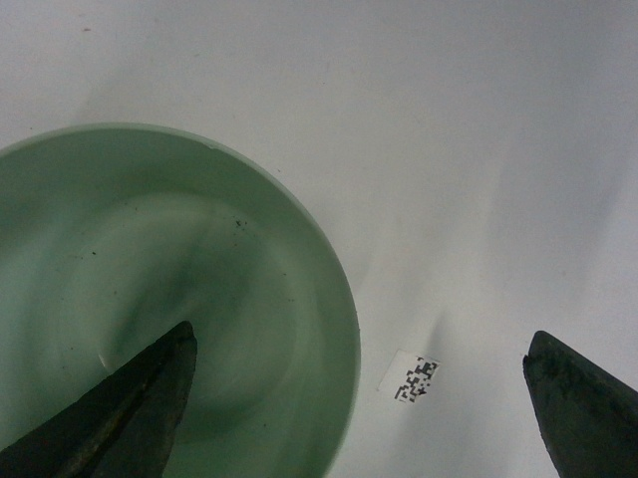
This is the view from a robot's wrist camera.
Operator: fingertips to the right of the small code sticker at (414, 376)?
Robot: no
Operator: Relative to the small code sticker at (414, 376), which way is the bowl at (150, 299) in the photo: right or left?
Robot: left
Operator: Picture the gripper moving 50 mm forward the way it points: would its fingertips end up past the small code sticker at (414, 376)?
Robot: yes
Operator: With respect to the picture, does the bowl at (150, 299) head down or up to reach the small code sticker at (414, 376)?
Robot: down
